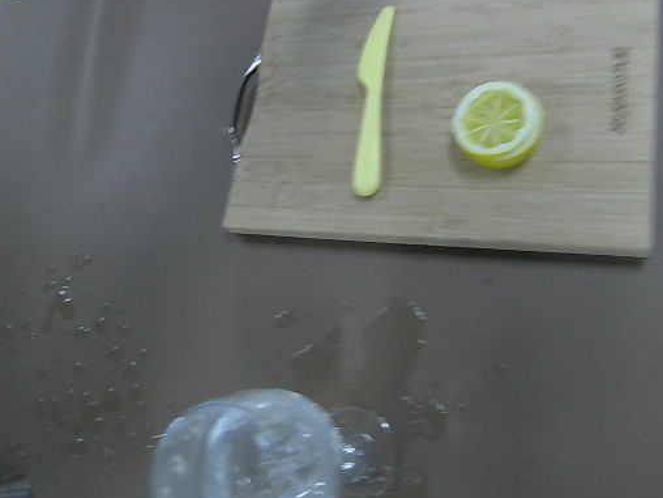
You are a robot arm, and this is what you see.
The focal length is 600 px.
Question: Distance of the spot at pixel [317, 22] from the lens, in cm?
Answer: The camera is separated from the spot at pixel [317, 22] by 53.6 centimeters.

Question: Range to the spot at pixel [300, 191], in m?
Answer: The distance between the lens and the spot at pixel [300, 191] is 0.496 meters.

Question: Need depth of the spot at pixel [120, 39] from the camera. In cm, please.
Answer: Relative to the camera, the spot at pixel [120, 39] sits at a depth of 64.2 centimeters.

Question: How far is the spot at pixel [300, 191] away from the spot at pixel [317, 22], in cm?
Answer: The real-world distance between the spot at pixel [300, 191] and the spot at pixel [317, 22] is approximately 16.2 centimeters.

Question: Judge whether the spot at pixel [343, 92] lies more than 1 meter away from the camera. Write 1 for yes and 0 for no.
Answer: 0

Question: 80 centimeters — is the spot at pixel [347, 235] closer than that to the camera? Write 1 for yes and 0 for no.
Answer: 1

